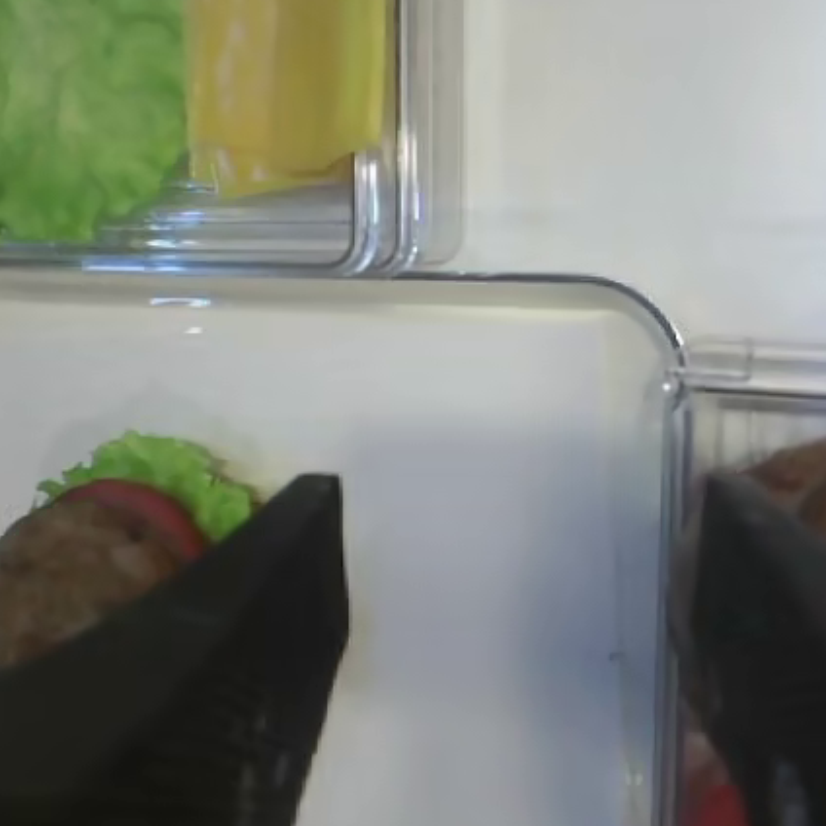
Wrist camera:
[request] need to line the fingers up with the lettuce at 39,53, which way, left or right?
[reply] Left
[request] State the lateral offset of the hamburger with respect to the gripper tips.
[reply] Left: 5.3in
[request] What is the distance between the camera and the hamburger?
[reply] Around 12.4in
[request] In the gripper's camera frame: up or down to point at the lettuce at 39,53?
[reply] Up
